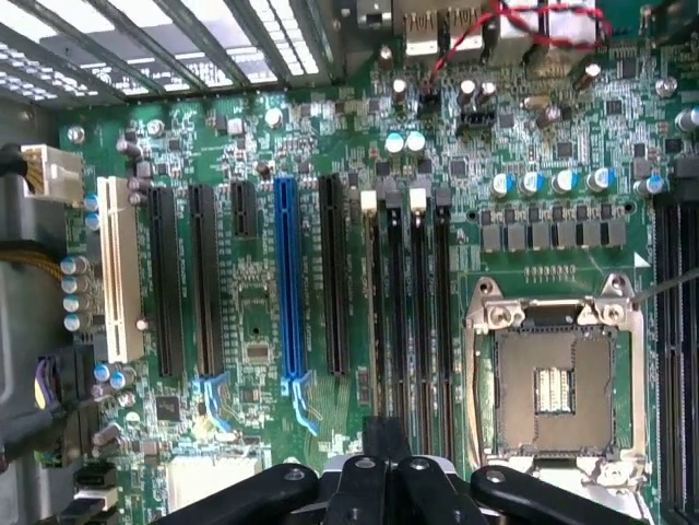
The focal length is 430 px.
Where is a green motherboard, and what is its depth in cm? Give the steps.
Pixel: (440, 232)
Edges: (139, 284), (653, 281)
Size in pixels = √((653 − 139)² + (284 − 281)²) = 514 px
Actual size ≈ 23.8 cm
Depth = focal length × actual size / size in pixels = 430 × 23.8 / 514 = 19.9 cm
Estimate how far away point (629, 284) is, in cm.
18.6
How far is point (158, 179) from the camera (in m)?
0.209
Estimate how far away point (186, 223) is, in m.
0.208
